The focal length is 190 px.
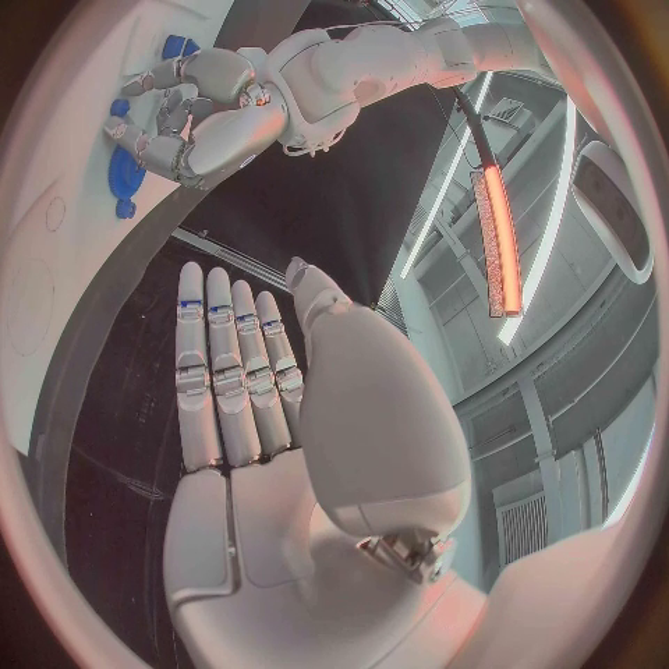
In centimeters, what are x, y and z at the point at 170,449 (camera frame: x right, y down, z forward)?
(-55.9, 32.8, 48.3)

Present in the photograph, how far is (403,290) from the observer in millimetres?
2247

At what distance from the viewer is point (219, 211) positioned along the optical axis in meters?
0.754

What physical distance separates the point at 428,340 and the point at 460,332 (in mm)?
611

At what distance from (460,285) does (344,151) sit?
7.796 feet

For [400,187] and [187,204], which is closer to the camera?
[187,204]

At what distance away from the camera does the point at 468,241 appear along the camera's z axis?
2076 millimetres

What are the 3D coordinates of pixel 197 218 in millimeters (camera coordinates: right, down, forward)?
(-655, -469, 740)

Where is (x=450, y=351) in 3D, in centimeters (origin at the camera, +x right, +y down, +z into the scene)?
(170.0, 19.1, 227.4)

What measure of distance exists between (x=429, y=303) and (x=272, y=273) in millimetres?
2523

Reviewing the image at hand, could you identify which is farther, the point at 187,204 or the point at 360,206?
the point at 360,206

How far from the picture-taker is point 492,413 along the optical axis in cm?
147.6

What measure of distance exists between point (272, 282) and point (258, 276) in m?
0.078

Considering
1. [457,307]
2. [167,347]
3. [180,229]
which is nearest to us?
[167,347]

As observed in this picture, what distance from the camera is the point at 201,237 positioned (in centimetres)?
79.2

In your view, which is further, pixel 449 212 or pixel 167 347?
pixel 449 212

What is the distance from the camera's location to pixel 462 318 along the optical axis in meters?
2.188

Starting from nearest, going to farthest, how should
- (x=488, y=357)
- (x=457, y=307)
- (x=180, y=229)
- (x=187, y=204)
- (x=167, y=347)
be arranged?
(x=187, y=204) < (x=167, y=347) < (x=180, y=229) < (x=488, y=357) < (x=457, y=307)

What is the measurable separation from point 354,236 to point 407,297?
5.187 ft

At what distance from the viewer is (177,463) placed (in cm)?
48.4

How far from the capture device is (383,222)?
0.885 meters

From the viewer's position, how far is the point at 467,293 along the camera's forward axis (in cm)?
213.0

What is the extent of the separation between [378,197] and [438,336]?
2.047m
